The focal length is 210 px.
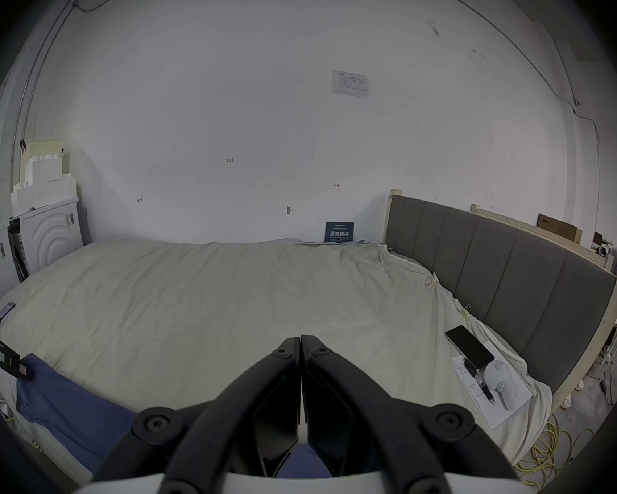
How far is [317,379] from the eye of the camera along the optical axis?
0.074 m

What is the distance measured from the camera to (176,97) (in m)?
0.848

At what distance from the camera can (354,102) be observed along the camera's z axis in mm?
999

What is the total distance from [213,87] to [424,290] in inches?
56.98

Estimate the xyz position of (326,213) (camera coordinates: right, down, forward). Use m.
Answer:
(0.103, -0.199, 1.196)

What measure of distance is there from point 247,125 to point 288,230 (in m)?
0.651

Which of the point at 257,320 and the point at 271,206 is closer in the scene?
the point at 257,320

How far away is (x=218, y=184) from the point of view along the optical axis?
106.6cm

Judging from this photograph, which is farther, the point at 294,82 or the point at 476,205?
the point at 476,205

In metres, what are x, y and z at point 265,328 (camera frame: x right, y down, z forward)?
(-0.106, 0.201, 0.475)

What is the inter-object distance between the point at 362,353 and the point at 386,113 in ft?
4.173

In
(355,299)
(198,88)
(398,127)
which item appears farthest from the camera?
(398,127)

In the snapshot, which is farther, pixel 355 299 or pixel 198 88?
pixel 198 88

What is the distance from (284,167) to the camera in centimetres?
108.6

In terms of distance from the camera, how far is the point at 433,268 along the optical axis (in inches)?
28.11

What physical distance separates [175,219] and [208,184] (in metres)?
0.310

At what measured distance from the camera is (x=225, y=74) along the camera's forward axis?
0.852 m

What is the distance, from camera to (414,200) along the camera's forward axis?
888 millimetres

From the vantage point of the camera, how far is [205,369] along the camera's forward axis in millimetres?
337

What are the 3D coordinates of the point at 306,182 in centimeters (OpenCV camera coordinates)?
(-0.8, -36.5, 112.7)

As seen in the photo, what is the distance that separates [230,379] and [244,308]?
0.236m

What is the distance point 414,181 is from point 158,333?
1.479m

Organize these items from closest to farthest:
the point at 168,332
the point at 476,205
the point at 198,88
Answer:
the point at 168,332 < the point at 198,88 < the point at 476,205
